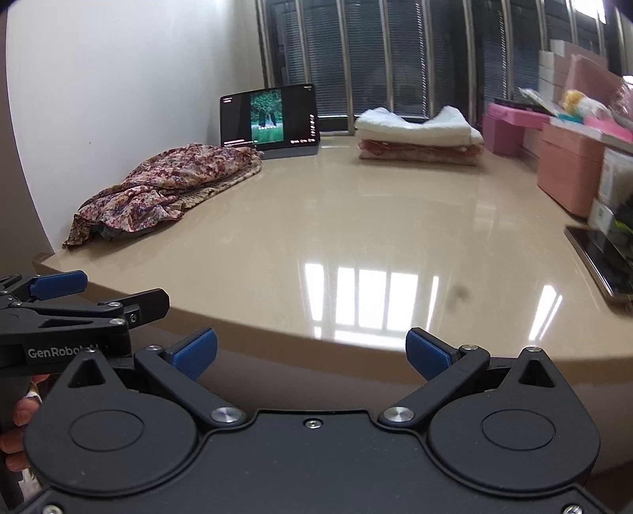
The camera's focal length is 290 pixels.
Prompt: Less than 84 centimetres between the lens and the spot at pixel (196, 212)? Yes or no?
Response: yes

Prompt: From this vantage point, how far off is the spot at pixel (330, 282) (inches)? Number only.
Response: 10.3

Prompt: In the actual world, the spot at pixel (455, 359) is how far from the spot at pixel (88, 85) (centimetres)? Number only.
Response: 68.3

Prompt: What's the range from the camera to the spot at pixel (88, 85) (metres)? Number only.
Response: 0.379

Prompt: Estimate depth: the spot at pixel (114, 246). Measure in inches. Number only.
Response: 14.7

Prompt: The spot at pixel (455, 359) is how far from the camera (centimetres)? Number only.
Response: 8.6

